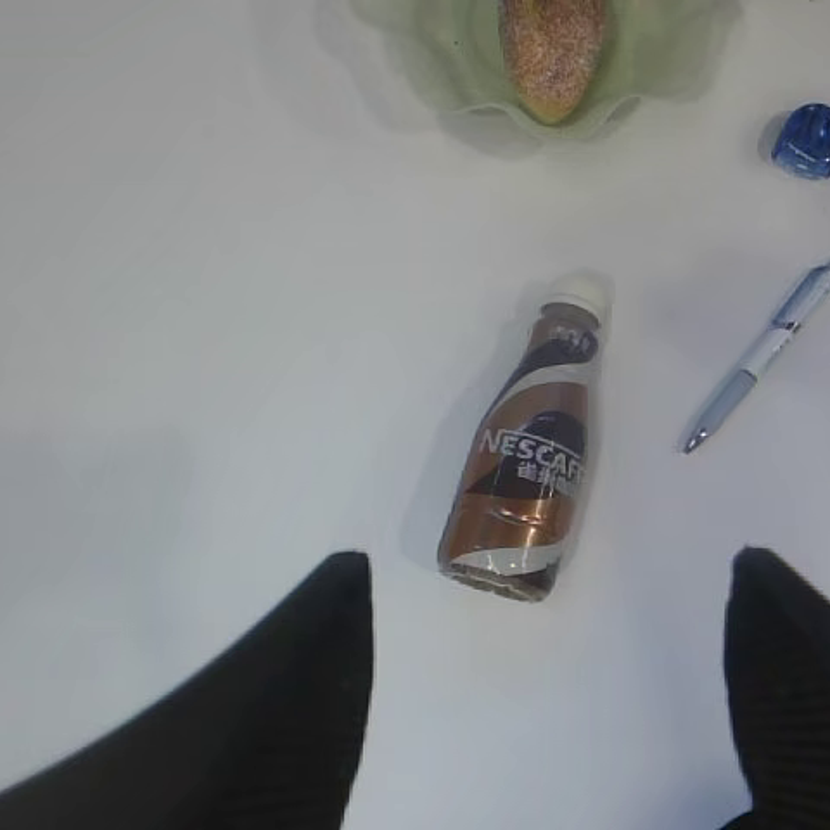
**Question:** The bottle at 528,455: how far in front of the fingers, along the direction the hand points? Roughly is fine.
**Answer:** 26 cm in the pointing direction.

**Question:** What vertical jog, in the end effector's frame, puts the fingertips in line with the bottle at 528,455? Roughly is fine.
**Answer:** Move 10 cm down.

